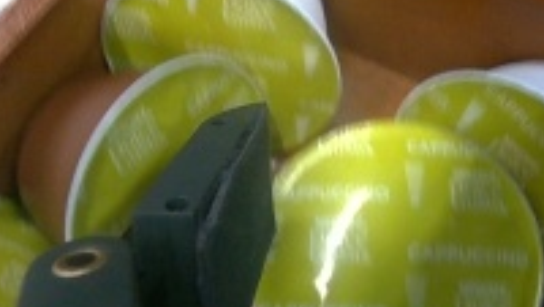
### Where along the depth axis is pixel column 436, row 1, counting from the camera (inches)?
5.0 inches

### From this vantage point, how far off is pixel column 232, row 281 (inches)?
3.1 inches

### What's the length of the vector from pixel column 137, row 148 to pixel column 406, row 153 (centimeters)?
4.9 centimeters

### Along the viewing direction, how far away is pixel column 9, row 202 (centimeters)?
12.8 centimeters

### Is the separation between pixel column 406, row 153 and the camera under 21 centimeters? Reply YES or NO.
YES

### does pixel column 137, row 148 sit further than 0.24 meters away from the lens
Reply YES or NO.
NO

